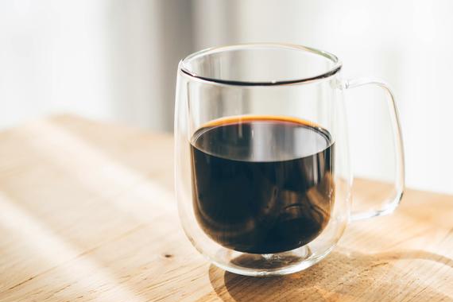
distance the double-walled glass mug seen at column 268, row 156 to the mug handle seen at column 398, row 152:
3.1 in
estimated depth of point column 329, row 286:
18.4 in
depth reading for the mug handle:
19.1 in
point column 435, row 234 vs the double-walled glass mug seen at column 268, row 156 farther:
point column 435, row 234
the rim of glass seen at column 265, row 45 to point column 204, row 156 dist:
2.8 in
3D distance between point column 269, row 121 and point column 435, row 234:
4.9 in
